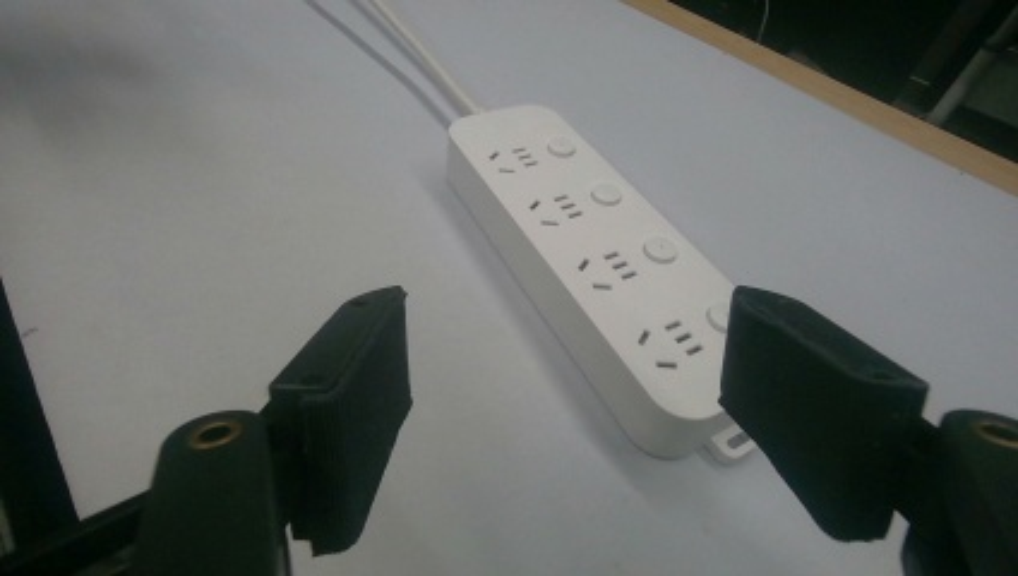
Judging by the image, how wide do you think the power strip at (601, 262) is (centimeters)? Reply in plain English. Maybe 7 centimeters.
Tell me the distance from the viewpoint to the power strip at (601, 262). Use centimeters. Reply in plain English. The depth is 22 centimeters.
